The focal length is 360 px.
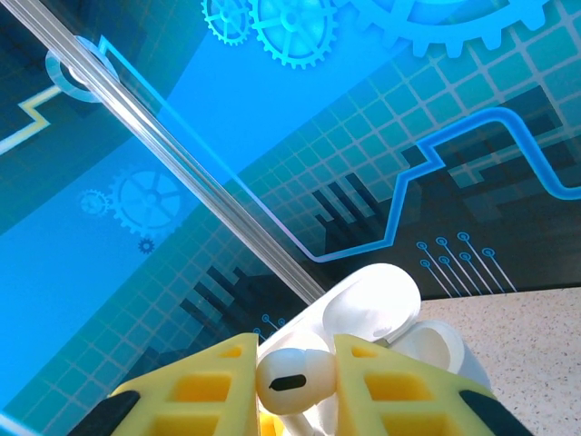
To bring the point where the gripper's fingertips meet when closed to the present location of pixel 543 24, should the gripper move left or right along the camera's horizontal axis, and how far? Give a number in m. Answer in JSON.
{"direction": "right", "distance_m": 0.231}

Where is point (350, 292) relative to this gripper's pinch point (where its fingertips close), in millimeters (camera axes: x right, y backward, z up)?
(17, -15, 13)

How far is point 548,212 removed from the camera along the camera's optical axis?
1.448 ft

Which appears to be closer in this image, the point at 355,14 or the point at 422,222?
the point at 355,14

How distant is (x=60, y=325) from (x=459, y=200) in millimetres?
654

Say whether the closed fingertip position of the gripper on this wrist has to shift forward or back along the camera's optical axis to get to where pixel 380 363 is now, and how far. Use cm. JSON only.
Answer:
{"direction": "back", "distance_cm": 1.9}

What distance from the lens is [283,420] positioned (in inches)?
3.72

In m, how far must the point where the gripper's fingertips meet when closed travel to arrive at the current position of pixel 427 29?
0.40

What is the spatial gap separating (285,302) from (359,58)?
0.57 metres

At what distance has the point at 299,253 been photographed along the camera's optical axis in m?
0.81

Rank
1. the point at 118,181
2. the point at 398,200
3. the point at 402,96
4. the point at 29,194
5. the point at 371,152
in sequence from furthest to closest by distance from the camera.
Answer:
the point at 118,181 → the point at 29,194 → the point at 398,200 → the point at 371,152 → the point at 402,96

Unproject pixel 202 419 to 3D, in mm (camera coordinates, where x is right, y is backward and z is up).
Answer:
(-15, -58, -33)

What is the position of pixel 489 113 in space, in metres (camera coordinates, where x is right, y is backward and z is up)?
(0.225, -0.400, 0.123)

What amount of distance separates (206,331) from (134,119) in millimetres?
445

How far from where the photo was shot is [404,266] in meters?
0.65

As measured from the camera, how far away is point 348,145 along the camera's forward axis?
1.746ft

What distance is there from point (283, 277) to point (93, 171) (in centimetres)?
45.5

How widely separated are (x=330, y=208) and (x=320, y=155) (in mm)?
113

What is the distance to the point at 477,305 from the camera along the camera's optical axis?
581 millimetres

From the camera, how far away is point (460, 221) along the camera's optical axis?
51.9 centimetres

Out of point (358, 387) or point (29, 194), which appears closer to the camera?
point (358, 387)

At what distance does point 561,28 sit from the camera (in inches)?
12.65

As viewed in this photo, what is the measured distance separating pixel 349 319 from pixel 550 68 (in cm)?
37.9

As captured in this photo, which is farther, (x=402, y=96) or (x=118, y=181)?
(x=118, y=181)

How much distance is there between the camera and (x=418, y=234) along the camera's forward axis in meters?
0.58

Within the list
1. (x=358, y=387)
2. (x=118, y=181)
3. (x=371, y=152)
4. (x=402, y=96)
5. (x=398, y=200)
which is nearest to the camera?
(x=358, y=387)

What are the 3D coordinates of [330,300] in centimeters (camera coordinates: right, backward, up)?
(1.2, -10.8, -2.4)
